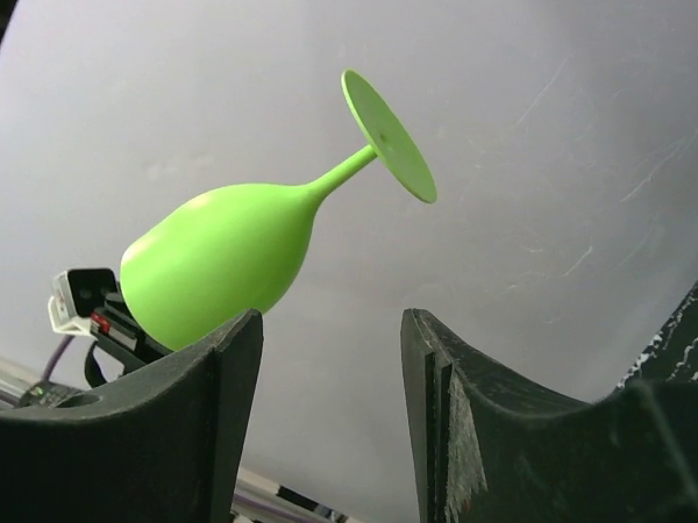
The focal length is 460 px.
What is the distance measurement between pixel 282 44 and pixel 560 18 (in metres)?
0.350

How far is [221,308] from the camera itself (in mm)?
242

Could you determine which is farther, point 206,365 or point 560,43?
point 560,43

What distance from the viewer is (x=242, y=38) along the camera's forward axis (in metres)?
0.570

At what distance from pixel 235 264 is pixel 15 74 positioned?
1.810 feet

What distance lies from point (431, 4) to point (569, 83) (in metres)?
0.205

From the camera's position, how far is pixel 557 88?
23.15 inches

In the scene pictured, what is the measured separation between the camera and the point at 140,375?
89 millimetres

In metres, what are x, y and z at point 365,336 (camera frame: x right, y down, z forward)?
(0.025, 0.110, 0.671)

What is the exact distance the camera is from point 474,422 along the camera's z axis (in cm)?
6.7

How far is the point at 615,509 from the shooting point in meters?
0.039

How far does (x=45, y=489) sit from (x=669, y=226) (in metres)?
0.764

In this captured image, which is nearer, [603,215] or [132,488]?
[132,488]

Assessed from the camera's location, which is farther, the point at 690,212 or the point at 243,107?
the point at 690,212

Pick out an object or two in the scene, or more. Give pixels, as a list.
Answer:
- held glass (227, 256)

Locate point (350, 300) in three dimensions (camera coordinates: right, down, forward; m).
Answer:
(0.003, 0.056, 0.657)

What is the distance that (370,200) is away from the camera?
0.622 meters

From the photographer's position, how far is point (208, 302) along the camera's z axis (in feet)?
0.782
